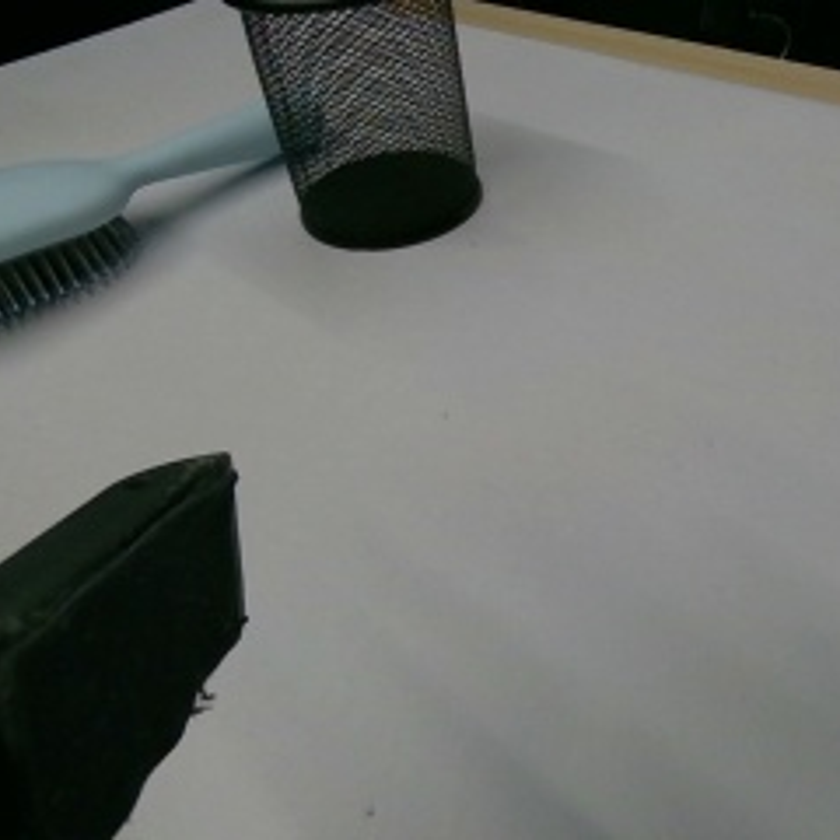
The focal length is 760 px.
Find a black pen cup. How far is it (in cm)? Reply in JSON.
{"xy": [358, 61], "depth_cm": 27.3}
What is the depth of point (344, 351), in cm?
27.4
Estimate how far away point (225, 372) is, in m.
0.272
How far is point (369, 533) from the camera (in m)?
0.214
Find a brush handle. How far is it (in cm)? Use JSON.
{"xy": [232, 138], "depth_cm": 36.9}
